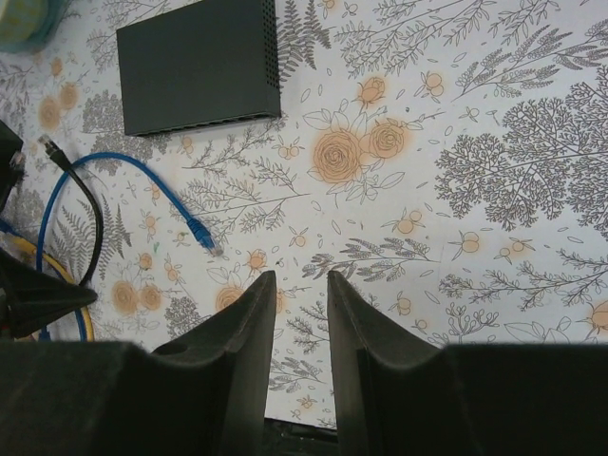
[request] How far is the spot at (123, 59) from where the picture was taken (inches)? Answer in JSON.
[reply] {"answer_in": 13.7}
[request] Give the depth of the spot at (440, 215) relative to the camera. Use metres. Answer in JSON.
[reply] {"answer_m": 0.272}
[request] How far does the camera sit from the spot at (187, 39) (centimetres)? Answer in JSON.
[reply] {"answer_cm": 31.6}
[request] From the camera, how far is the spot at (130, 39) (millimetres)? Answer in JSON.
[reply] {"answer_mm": 342}
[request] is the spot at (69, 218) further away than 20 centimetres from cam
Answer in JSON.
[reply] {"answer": true}
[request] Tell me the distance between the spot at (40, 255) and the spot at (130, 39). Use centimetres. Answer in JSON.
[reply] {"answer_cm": 29.3}
